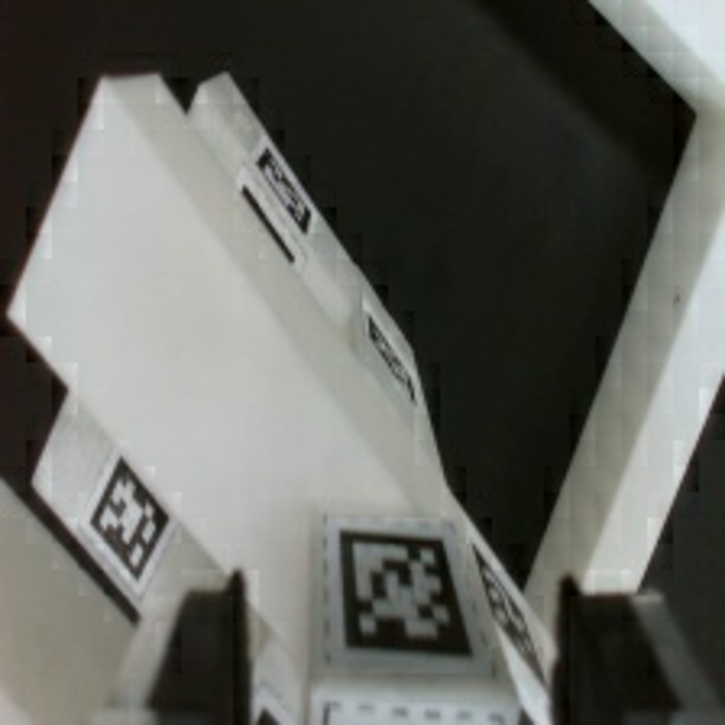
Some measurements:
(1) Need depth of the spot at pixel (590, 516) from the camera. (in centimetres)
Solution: The depth is 18.9 centimetres.
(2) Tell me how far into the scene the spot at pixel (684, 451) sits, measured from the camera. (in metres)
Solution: Estimated at 0.177 metres.
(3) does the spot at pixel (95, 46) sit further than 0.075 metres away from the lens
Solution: yes
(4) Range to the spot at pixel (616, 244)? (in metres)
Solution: Maybe 0.196 metres.
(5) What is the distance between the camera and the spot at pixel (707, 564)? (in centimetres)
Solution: Somewhere near 22.1 centimetres.
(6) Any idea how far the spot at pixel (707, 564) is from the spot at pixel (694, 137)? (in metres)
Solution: Approximately 0.105 metres.
